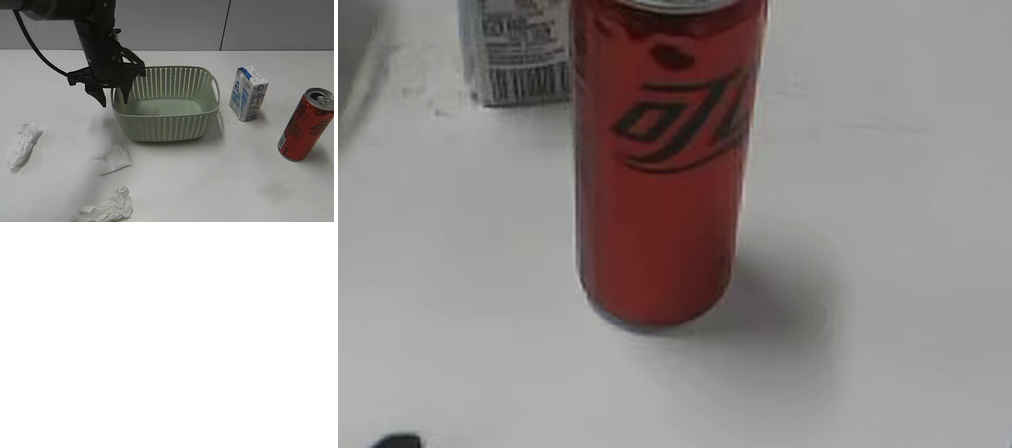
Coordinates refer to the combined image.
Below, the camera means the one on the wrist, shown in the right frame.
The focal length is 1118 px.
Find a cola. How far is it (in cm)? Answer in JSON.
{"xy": [668, 101], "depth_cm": 29.9}
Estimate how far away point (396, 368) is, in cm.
36.7
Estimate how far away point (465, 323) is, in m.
0.381
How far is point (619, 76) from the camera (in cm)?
29.5
